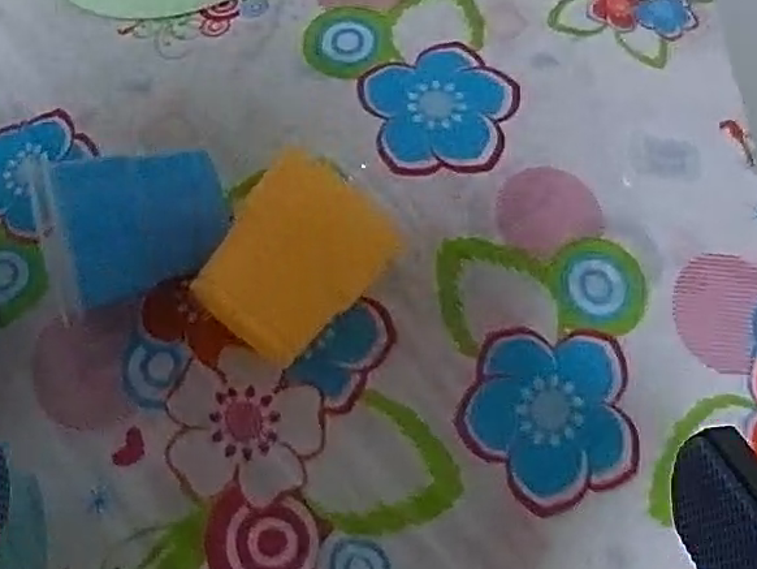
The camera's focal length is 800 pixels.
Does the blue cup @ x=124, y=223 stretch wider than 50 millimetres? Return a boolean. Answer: true
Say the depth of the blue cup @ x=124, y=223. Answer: 322 millimetres
